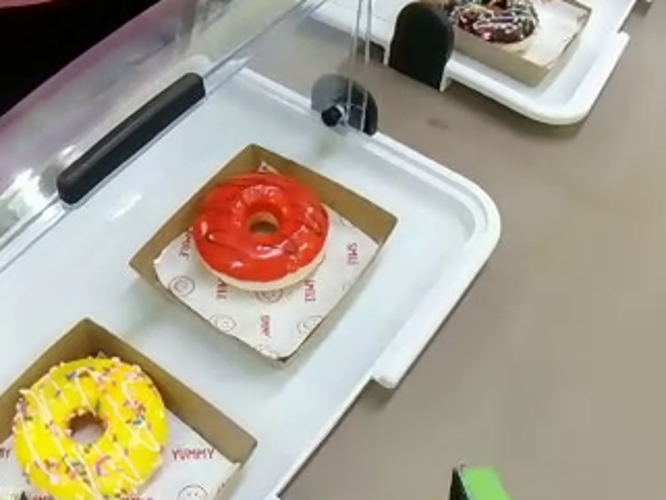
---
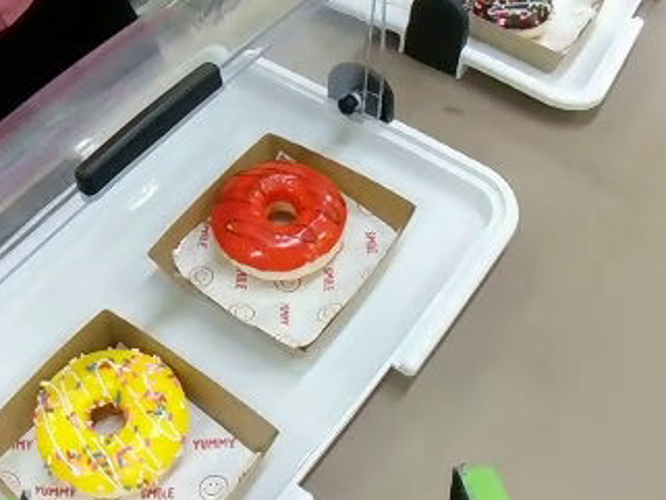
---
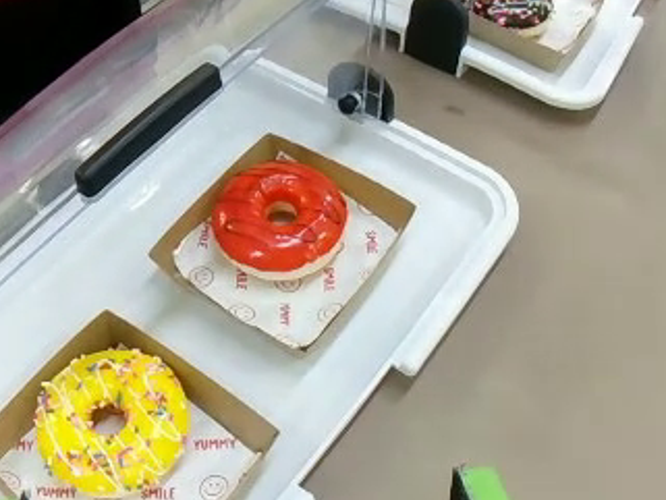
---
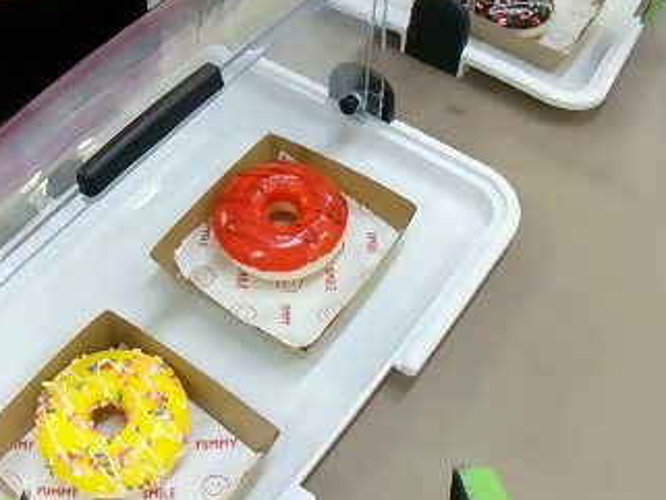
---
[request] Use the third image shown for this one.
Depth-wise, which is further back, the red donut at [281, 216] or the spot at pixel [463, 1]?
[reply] The spot at pixel [463, 1]
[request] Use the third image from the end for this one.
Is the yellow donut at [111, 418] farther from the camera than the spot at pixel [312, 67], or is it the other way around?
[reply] The spot at pixel [312, 67]
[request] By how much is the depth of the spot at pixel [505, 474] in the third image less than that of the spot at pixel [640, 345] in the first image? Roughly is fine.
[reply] 0.07 m
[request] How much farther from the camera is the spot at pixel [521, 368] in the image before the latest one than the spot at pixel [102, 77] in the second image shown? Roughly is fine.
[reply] 0.12 m
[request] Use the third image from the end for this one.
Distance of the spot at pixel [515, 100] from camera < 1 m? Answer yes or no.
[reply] Yes
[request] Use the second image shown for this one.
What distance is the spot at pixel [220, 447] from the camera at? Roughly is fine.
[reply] 0.44 m
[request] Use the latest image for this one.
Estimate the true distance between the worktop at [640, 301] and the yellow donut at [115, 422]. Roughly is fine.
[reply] 0.38 m
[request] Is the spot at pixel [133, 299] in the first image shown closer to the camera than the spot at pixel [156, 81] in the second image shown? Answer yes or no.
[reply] No
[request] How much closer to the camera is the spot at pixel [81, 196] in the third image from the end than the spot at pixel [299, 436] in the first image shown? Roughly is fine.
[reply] 0.13 m
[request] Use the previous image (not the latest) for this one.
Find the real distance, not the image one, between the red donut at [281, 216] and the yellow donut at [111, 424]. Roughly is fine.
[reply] 0.18 m
